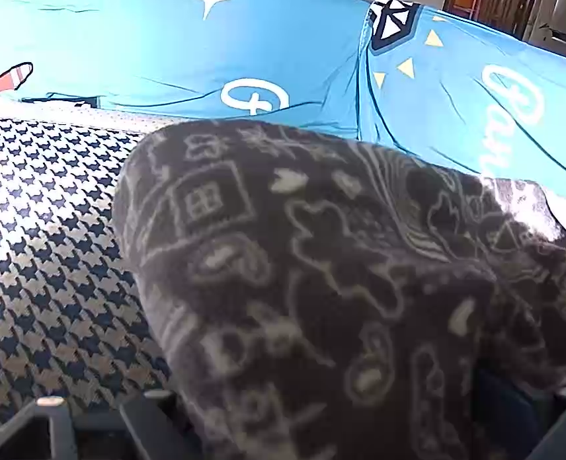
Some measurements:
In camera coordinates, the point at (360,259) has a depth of 11.8 centimetres.
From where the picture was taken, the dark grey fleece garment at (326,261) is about 11.4 centimetres away.
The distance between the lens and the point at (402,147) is 53.1 centimetres.
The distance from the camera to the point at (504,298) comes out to 14.2 centimetres.
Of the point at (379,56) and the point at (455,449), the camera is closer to the point at (455,449).
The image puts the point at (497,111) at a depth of 51.1 centimetres.
